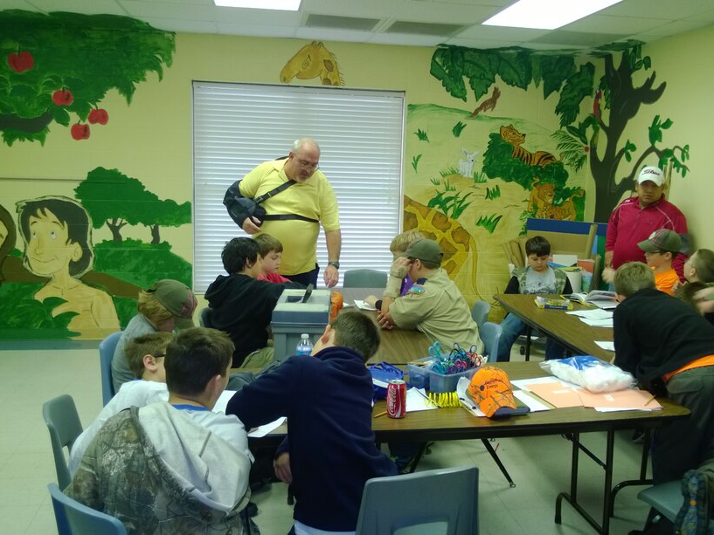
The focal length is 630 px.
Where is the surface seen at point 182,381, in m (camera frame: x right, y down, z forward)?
(-0.53, 0.35, 1.96)

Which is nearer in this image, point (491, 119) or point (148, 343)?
point (148, 343)

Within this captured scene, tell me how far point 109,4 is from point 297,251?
7.76 ft

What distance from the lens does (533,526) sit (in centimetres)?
310

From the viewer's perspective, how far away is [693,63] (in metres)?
4.90

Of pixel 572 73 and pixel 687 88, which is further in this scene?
pixel 572 73

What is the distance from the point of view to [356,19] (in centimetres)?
499

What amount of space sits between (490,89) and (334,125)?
159 cm

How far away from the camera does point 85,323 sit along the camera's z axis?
6092 mm

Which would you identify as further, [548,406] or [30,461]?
[30,461]

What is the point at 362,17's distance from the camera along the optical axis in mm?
4868

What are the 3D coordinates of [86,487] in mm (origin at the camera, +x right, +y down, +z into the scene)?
(-726, 592, 1736)

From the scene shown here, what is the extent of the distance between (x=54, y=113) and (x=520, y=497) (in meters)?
5.03

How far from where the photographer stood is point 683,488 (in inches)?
91.5

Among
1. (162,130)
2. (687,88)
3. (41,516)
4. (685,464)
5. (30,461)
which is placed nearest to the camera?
(685,464)

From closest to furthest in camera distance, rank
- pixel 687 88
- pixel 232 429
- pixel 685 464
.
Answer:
pixel 232 429, pixel 685 464, pixel 687 88

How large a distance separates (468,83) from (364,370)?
15.3 feet

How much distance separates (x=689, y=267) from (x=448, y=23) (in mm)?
2627

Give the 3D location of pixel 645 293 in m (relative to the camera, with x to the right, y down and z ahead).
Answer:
(1.33, 0.12, 2.85)

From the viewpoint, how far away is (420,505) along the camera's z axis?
1870 mm

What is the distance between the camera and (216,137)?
6047 millimetres

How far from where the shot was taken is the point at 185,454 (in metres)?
1.73

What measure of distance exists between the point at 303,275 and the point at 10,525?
2.32 metres
